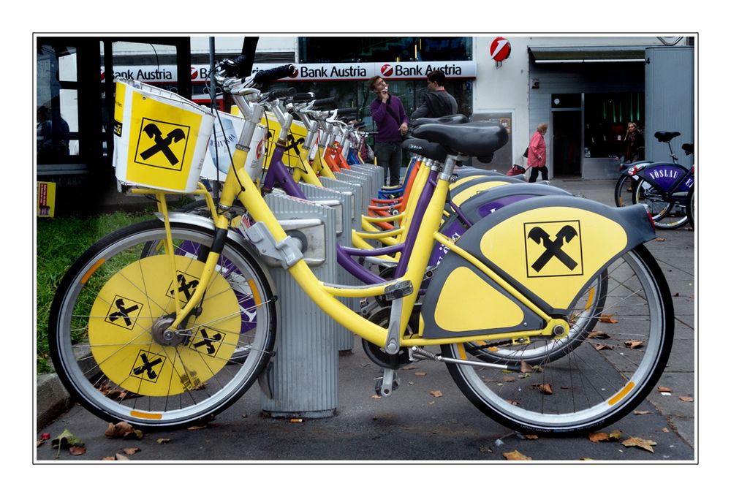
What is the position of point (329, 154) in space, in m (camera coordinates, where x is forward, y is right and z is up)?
(7.56, -0.32, 0.83)

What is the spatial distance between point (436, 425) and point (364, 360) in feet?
4.25

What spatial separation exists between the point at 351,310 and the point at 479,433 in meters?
0.75

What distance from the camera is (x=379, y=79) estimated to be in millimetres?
11805

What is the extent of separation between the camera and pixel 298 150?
5809 mm

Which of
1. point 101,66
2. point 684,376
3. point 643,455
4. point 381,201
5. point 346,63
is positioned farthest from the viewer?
point 346,63

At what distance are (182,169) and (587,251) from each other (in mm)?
1657

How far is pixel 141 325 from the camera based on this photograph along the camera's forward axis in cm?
360

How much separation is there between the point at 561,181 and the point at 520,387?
1892 centimetres

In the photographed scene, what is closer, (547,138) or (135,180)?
(135,180)

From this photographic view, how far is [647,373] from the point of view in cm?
347

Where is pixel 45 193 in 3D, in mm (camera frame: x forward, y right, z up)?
(9969, -3735, 645)

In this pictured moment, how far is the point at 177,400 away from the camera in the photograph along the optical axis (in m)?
4.05

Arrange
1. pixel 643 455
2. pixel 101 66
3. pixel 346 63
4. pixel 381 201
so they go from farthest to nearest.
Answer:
pixel 346 63
pixel 101 66
pixel 381 201
pixel 643 455

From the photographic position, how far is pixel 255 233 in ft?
11.8

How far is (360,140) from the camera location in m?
11.1

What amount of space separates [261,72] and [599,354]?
2.46 meters

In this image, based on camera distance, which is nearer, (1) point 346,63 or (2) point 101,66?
(2) point 101,66

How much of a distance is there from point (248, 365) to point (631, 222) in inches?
67.2

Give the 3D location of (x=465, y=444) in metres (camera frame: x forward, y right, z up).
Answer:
(3.48, 0.41, -0.80)

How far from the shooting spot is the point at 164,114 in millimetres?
3402

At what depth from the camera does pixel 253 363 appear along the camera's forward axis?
12.1ft

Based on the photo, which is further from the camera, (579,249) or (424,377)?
(424,377)
